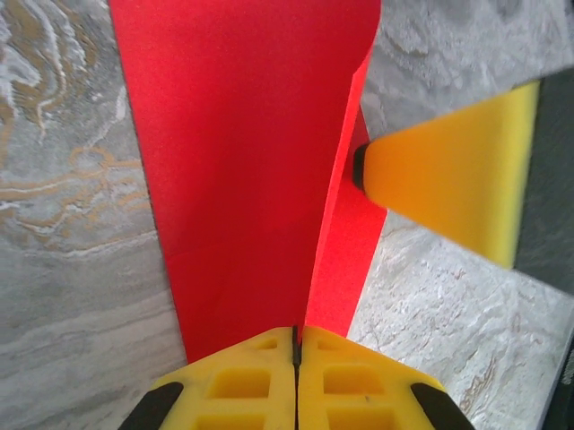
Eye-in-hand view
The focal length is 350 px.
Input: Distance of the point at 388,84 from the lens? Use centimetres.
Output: 16.9
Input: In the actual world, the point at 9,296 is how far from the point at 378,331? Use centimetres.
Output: 12.7
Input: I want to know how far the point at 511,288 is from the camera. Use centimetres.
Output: 24.4
